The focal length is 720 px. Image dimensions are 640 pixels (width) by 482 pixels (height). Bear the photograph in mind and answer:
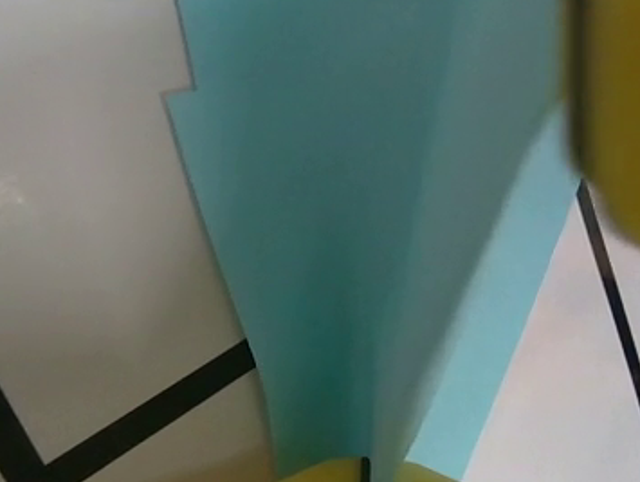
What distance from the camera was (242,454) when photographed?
0.092 metres

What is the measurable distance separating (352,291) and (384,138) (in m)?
0.023

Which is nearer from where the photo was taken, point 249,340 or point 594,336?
point 249,340

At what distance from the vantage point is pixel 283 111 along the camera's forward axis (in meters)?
0.096

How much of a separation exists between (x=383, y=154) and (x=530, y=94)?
0.034 m

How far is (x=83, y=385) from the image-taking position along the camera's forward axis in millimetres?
81

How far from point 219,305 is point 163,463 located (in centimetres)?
2.0

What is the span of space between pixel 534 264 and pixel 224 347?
5.8cm

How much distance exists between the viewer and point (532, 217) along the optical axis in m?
0.121

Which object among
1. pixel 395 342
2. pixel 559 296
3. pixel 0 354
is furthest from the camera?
pixel 559 296

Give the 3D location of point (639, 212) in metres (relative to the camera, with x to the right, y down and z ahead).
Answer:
(0.015, -0.001, 0.033)

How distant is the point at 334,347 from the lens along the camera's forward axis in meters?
0.099

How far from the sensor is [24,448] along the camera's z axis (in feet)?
0.256

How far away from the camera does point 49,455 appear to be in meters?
0.079

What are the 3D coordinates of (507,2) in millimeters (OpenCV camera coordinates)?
(32, -40, 118)

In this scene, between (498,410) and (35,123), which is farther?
(498,410)

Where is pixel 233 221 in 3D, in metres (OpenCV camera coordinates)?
(-0.011, -0.003, 0.091)

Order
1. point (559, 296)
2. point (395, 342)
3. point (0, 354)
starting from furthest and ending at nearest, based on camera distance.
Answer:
point (559, 296), point (395, 342), point (0, 354)

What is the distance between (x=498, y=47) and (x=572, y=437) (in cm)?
7.1

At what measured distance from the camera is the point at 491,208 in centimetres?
11.6

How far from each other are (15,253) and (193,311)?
21 millimetres

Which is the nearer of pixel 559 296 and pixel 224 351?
pixel 224 351

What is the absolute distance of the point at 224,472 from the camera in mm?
90
